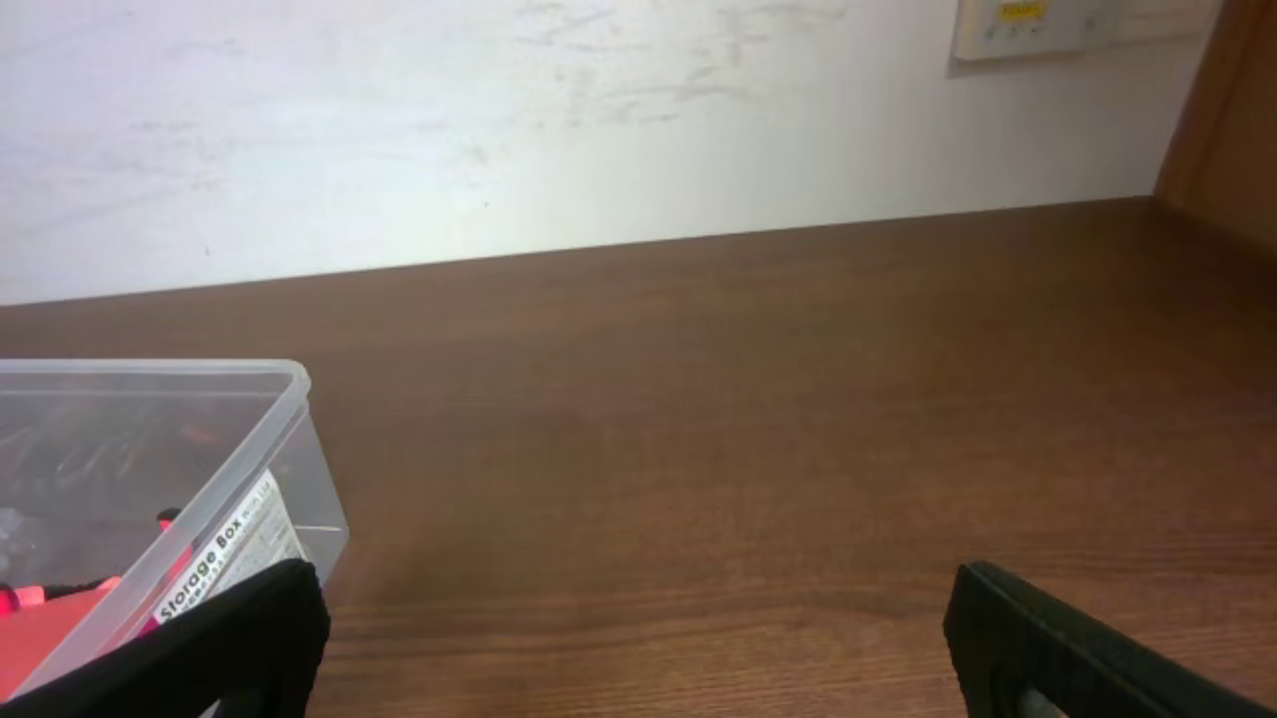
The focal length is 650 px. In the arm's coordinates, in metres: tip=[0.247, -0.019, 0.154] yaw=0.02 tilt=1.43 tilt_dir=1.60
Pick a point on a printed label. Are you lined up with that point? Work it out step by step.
Printed label: at (254, 541)
Where the gripper would land if it went straight down: below the image
Error right in the image ≈ -0.155 m
Error up in the image ≈ 0.108 m
Image right, in the arm's axes = (cos(yaw), sin(yaw)) = (cos(0.02), sin(0.02)) = (1.000, 0.020)
Image up, in the arm's axes = (-sin(yaw), cos(yaw)) = (-0.020, 1.000)
Move = error right × image right + error up × image up = -0.155 × (1.000, 0.020) + 0.108 × (-0.020, 1.000) = (-0.157, 0.105) m
Goal = tip + move = (0.247, -0.019) + (-0.157, 0.105) = (0.090, 0.086) m
Distance to move = √((-0.157)² + 0.105²) = 0.189 m
Lined up (within 0.02 m)? 0.189 ≥ 0.02, so no
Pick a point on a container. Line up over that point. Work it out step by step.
Container: at (140, 439)
Where the gripper would land if it went straight down: below the image
Error right in the image ≈ -0.261 m
Error up in the image ≈ 0.188 m
Image right, in the arm's axes = (cos(yaw), sin(yaw)) = (cos(0.02), sin(0.02)) = (1.000, 0.020)
Image up, in the arm's axes = (-sin(yaw), cos(yaw)) = (-0.020, 1.000)
Move = error right × image right + error up × image up = -0.261 × (1.000, 0.020) + 0.188 × (-0.020, 1.000) = (-0.265, 0.183) m
Goal = tip + move = (0.247, -0.019) + (-0.265, 0.183) = (-0.018, 0.164) m
Distance to move = √((-0.265)² + 0.183²) = 0.322 m
Already lined up (within 0.02 m)? 0.322 ≥ 0.02, so no
